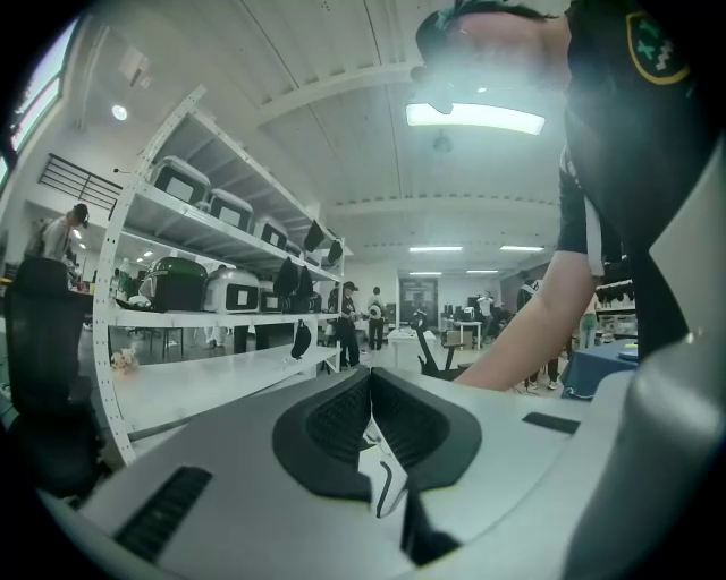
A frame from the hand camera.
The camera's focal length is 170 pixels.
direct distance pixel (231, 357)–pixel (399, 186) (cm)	292
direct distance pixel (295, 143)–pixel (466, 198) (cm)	261
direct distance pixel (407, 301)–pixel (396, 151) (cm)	419
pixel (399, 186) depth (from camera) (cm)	232
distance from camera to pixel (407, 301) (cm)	522
